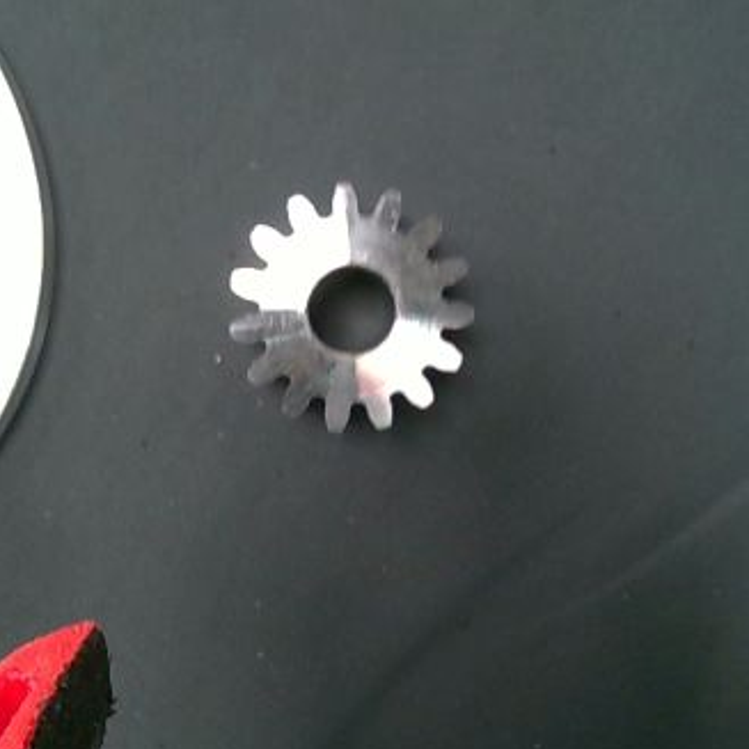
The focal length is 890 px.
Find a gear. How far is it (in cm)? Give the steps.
Position in the image: (347, 239)
Edges: (257, 308), (470, 308)
Span in pixels = 470 − 257 = 213 px
Physical span ≈ 3.6 cm
Depth = focal length × physical span ÷ span in pixels = 890 × 3.6 ÷ 213 = 15.0 cm
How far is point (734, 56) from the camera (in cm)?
17.1
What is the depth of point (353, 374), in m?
0.151
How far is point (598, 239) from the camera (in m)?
0.174
